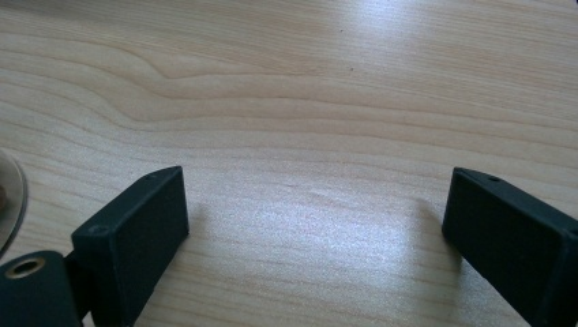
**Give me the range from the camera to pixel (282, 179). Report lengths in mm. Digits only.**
109

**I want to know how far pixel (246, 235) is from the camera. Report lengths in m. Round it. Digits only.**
0.10

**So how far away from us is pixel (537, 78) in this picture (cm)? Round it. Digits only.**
13

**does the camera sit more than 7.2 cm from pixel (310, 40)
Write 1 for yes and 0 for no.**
1

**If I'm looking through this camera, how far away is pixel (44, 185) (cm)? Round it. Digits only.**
11

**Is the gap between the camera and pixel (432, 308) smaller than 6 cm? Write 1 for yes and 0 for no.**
0

